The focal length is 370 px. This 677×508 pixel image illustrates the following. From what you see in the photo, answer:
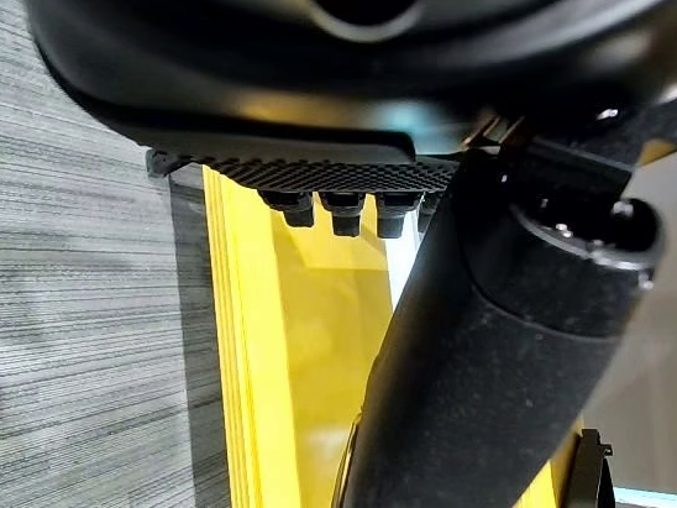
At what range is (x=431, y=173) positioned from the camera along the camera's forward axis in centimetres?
8.2

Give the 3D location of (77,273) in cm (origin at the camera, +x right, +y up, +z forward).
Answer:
(-38.4, -3.0, 59.9)

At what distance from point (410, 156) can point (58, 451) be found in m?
0.692

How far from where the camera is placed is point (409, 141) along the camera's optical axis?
6.0cm

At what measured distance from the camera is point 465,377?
0.069 meters

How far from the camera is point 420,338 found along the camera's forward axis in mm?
72

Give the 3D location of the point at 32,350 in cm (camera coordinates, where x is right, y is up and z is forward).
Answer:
(-41.2, -13.1, 55.1)

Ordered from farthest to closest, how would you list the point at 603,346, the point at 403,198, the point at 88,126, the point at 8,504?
the point at 88,126 → the point at 8,504 → the point at 403,198 → the point at 603,346

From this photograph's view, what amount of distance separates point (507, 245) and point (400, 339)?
31mm

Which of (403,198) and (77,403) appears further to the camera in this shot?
(77,403)

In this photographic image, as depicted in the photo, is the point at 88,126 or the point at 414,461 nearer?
the point at 414,461

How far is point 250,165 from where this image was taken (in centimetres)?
8.0

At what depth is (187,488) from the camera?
664mm

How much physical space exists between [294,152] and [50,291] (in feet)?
2.123

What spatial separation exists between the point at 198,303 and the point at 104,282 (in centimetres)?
15.4

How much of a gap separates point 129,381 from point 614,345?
70.2 cm

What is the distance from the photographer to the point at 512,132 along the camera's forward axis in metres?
0.057

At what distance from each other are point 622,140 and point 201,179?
78.9 centimetres

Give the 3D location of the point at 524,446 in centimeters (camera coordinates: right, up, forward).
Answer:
(3.6, -3.8, 7.0)

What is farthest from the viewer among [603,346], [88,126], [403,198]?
[88,126]

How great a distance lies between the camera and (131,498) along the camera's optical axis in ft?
1.980

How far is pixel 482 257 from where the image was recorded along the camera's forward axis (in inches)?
2.40

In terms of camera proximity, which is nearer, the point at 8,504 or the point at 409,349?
the point at 409,349
